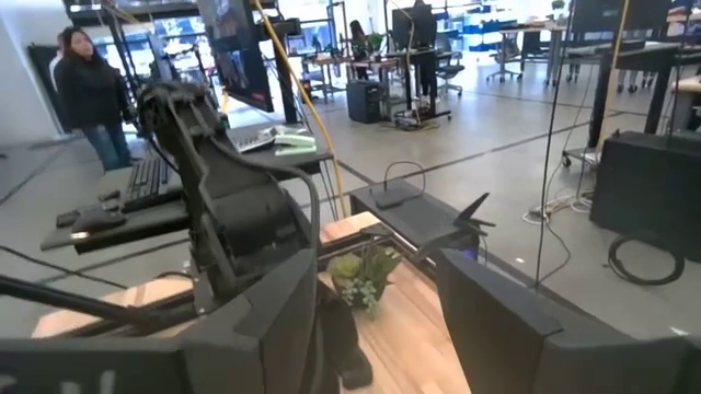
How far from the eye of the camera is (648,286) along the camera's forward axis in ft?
5.67

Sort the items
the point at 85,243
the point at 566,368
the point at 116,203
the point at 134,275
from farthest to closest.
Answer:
the point at 134,275
the point at 116,203
the point at 85,243
the point at 566,368

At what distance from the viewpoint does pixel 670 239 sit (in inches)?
74.32

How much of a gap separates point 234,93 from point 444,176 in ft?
8.11

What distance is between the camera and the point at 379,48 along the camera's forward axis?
5.16 metres

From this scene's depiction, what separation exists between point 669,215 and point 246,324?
2.49 metres

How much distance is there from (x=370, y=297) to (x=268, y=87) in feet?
1.93

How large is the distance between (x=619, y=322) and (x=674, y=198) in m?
0.78

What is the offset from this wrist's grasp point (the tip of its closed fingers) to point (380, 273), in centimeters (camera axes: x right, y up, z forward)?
(4.5, -10.7, 49.5)

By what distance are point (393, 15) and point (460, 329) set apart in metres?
5.00

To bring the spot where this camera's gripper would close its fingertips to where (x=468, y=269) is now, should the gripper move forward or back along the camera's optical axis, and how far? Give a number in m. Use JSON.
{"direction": "back", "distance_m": 0.022}

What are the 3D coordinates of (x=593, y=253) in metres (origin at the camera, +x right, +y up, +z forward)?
(1.399, -0.309, 2.002)

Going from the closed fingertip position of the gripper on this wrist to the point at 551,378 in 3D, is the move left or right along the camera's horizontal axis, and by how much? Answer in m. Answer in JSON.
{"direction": "right", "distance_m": 0.022}

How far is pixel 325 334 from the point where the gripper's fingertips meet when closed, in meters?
0.17

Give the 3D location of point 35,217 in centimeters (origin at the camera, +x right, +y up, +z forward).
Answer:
(-287.0, -16.5, 322.7)

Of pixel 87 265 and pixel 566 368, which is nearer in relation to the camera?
pixel 566 368

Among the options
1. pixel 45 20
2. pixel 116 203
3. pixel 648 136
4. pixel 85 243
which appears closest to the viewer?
pixel 85 243

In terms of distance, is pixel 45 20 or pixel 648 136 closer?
pixel 648 136

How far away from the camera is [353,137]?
4.80m

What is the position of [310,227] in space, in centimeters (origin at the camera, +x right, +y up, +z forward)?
(-3.4, -2.5, 32.0)

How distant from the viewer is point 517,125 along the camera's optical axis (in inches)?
170.50

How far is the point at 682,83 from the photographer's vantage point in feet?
6.19

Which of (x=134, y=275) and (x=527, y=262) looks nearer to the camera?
(x=527, y=262)

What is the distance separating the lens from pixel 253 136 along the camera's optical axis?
1.20 metres

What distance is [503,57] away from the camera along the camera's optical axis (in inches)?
211.80

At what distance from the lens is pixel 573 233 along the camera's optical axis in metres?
2.20

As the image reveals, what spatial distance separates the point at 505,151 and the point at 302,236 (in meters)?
3.74
